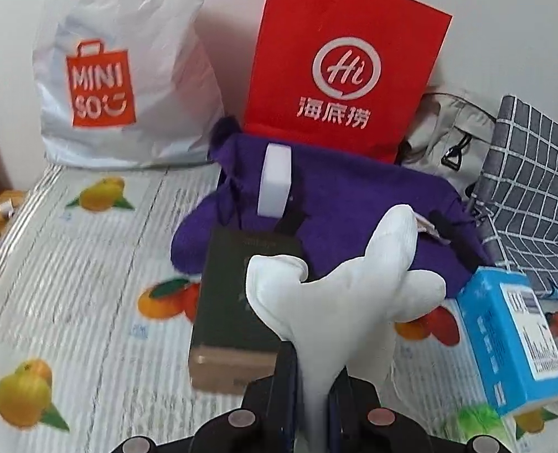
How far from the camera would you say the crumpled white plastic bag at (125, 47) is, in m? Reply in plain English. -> It's about 0.277 m away.
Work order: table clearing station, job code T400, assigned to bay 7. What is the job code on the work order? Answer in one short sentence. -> The job code is T400.
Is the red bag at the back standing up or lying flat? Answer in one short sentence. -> The red bag is standing up.
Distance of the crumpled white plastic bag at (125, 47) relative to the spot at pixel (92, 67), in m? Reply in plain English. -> Best guess: 0.043 m.
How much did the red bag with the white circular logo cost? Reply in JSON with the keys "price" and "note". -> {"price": null, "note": "The photo doesn't show what the bag cost, so I can't tell."}
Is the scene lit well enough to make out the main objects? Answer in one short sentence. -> Yes, the lighting is bright enough to make out the main objects clearly.
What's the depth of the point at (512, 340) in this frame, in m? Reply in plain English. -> About 0.252 m from the camera.
